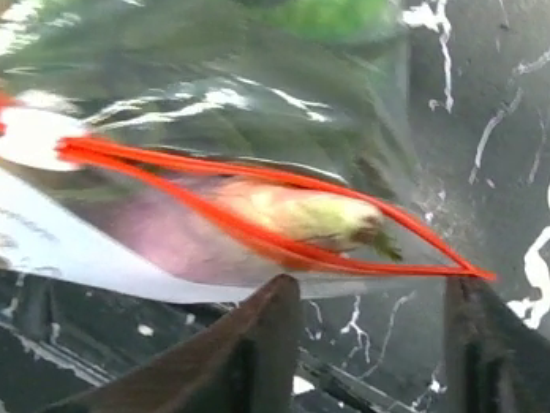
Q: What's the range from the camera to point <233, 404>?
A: 0.089 m.
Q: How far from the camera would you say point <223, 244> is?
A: 0.166 m.
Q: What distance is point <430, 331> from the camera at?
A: 0.365 m.
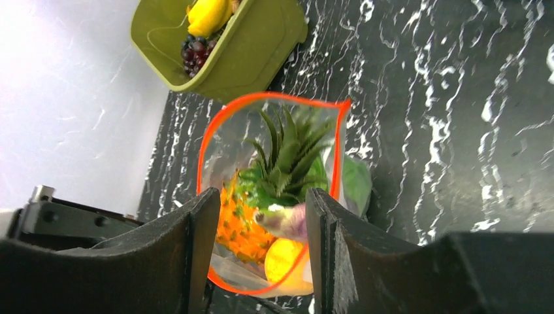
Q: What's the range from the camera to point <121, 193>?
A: 0.783 m.
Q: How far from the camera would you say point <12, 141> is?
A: 0.595 m.
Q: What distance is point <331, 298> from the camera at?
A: 0.092 m.
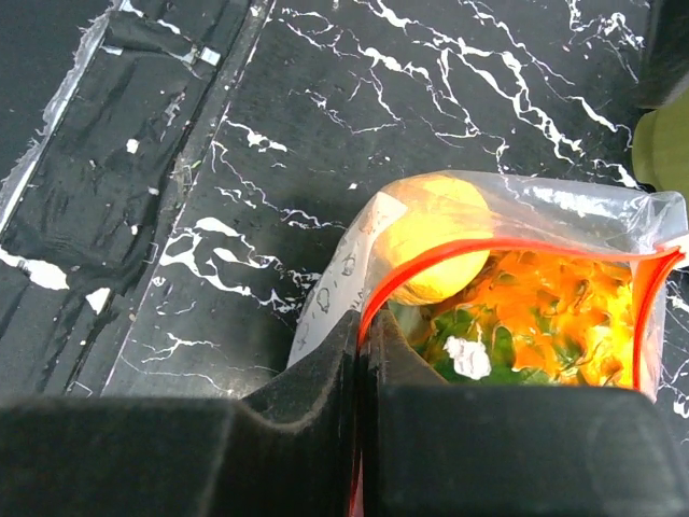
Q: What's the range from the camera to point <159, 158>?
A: 0.302 m.
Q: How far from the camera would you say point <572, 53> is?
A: 0.398 m.
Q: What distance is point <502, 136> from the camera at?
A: 0.376 m.
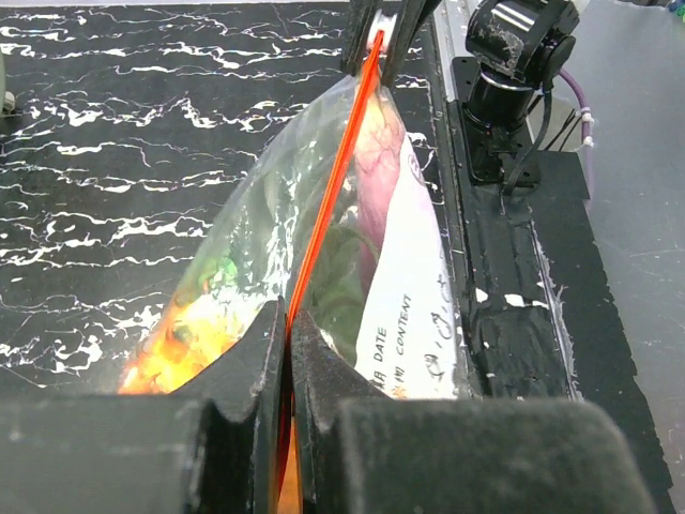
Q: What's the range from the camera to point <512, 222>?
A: 0.469 m.
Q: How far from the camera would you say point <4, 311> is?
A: 0.389 m.
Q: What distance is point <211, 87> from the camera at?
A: 0.556 m.
